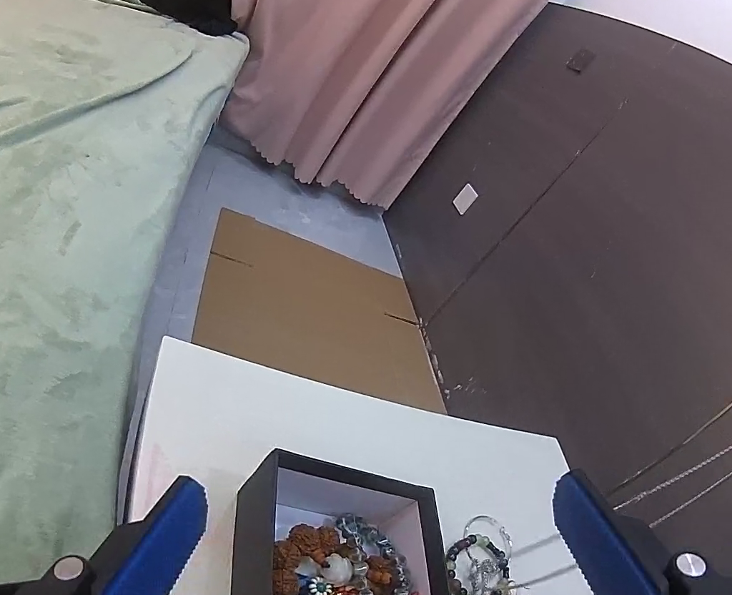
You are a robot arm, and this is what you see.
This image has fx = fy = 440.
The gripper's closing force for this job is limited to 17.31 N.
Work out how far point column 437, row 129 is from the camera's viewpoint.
160.6 centimeters
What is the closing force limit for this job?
The closing force limit is 17.31 N.
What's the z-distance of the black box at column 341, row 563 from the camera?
21.1 centimeters
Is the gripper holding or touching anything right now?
No, the gripper's jaws are open and there is nothing between them that it is holding.
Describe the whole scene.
The gripper is open above a white surface with an open black box of beads and some bracelets beside it. Beyond it, a flat piece of cardboard lies on the grey floor between a bed with a pale green cover and a dark brown wall. A pink curtain hangs at the far end.
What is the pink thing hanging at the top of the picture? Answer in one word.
Curtain
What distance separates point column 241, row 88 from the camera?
142.4 centimeters
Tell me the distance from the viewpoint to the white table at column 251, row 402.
29.3 centimeters
